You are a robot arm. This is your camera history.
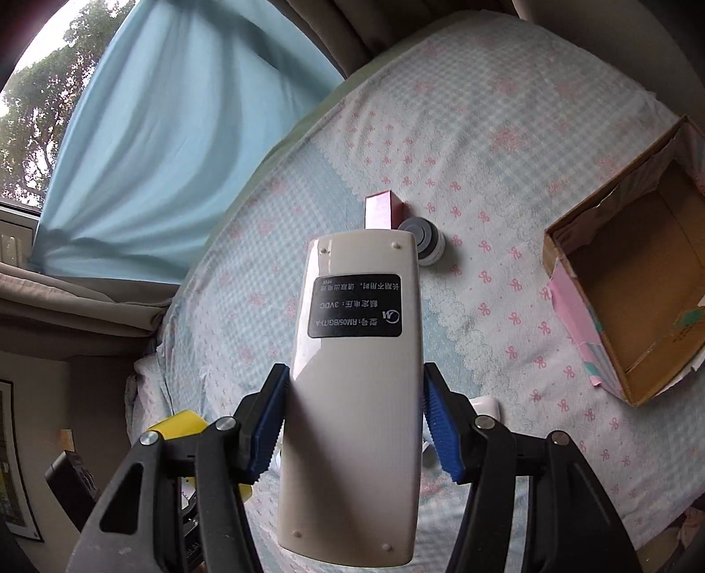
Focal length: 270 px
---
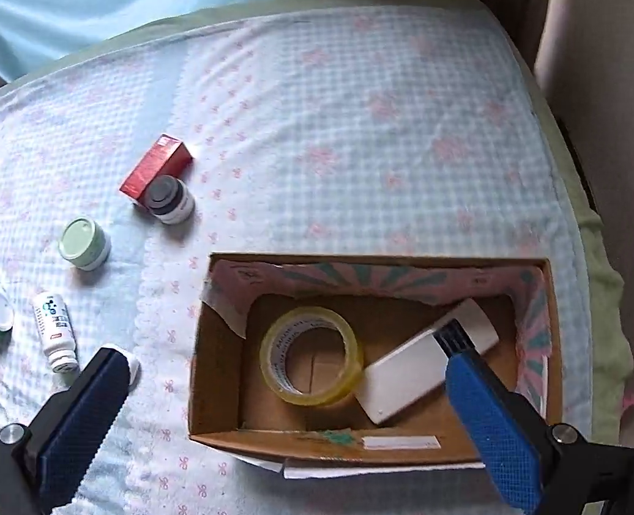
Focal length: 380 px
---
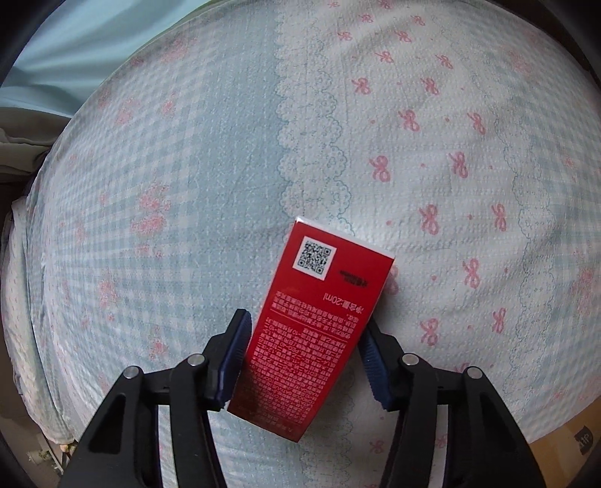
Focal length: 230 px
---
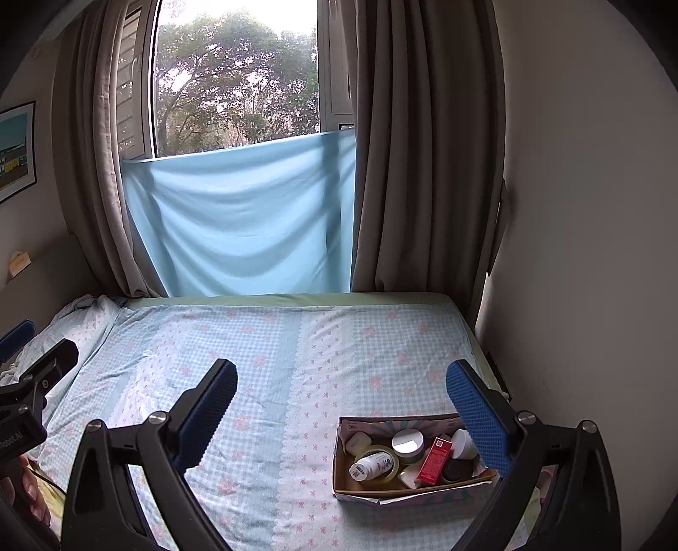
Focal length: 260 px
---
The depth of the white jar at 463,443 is 43.3cm.
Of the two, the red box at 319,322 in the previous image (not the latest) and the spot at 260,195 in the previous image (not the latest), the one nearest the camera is the red box at 319,322 in the previous image (not the latest).
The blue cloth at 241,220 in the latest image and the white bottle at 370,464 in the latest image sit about 105.6cm from each other.
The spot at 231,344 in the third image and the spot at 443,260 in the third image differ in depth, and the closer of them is the spot at 231,344 in the third image.
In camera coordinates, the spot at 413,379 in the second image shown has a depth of 36.1cm.
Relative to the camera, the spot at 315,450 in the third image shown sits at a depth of 12.9cm.
